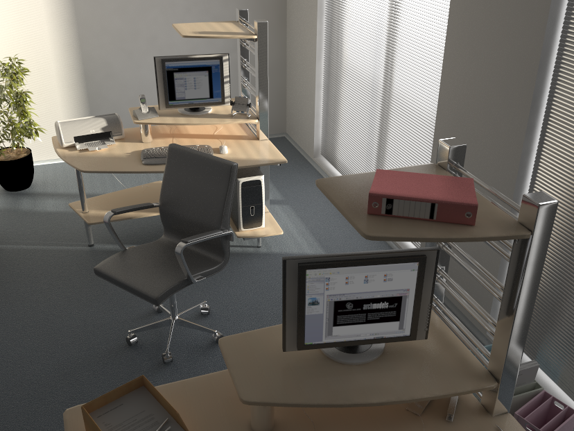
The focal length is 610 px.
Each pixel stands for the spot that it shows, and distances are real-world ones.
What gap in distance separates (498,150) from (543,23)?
704 millimetres

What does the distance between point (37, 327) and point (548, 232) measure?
3.04 metres

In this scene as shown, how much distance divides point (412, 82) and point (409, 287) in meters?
2.35

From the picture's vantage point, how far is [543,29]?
277 centimetres

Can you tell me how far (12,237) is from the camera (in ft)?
15.3

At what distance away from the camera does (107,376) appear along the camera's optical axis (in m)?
3.36

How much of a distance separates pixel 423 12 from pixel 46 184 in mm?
3514

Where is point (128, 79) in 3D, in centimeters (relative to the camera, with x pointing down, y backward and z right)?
(-127, -581, -148)

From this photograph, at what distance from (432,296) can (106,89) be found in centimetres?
452

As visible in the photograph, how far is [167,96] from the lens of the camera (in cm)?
436

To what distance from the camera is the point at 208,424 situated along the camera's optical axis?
2.11m

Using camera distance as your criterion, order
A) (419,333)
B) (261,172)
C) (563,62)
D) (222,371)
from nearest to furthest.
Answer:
(419,333) → (222,371) → (563,62) → (261,172)

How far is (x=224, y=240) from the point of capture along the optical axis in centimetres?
340

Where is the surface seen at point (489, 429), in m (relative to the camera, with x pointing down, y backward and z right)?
(0.73, -2.08, 0.69)

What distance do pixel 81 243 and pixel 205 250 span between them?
4.96 feet

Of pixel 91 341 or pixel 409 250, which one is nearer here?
pixel 409 250

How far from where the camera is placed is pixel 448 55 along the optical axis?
11.6 feet

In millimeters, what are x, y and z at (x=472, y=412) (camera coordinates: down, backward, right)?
(693, -2144, 653)

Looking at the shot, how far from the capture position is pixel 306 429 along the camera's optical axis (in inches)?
82.1

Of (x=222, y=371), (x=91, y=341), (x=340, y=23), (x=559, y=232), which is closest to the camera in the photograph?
(x=222, y=371)

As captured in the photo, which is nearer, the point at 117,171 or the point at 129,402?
the point at 129,402

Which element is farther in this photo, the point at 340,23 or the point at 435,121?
the point at 340,23

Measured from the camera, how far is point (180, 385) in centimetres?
227
